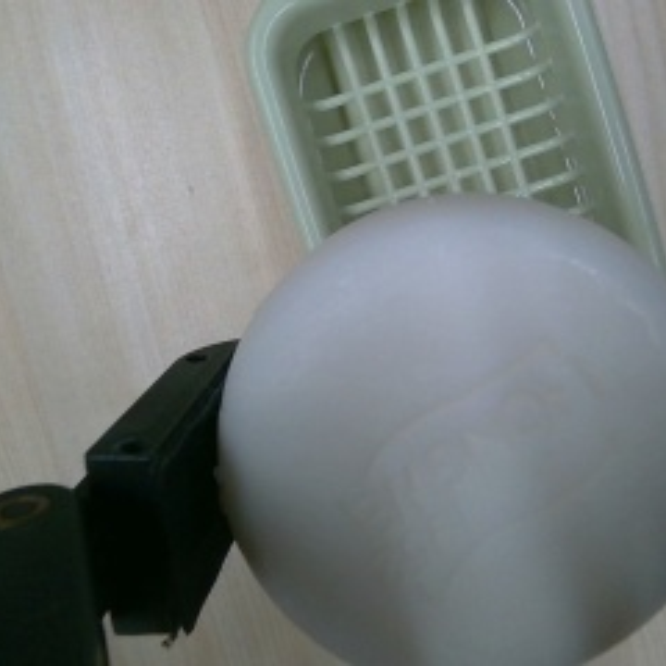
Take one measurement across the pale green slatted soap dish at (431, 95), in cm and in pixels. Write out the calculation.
Actual size ≈ 8.7 cm
Edge pixels: (273, 134), (628, 134)
Apparent size = 628 − 273 = 355 px
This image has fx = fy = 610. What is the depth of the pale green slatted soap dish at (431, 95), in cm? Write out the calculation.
Depth = focal length × actual size / apparent size = 610 × 8.7 / 355 = 14.9 cm
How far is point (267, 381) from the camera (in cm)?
7.0
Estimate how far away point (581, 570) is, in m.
0.068
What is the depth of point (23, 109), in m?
0.182
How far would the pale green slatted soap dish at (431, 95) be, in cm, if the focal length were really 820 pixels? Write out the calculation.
Depth = focal length × actual size / apparent size = 820 × 8.7 / 355 = 20.1 cm
